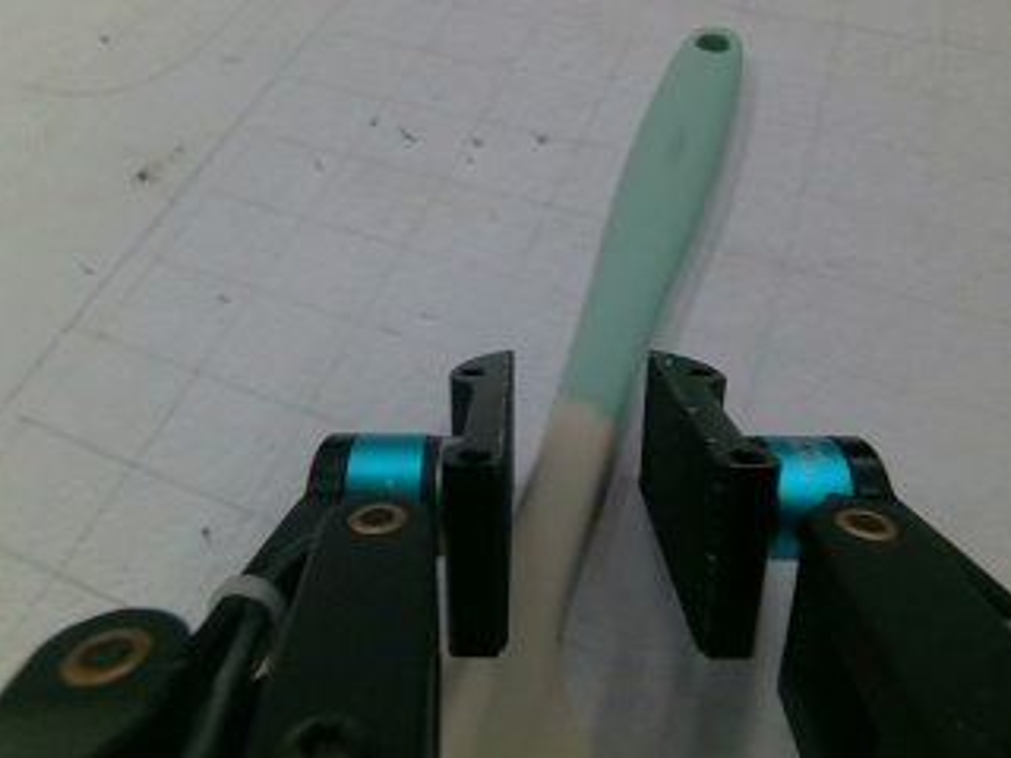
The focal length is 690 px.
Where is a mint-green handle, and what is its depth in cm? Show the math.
Position in the image: (674, 159)
Endpoints: (613, 203), (693, 233)
Size in the image = sqrt((693 - 613)^2 + (233 - 203)^2) = 85 px
Real size: about 1.7 cm
Depth = focal length * real size / size in the image = 690 * 1.7 / 85 = 13.8 cm
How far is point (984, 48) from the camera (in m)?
0.161
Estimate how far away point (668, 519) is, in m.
0.090
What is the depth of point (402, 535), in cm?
6.6
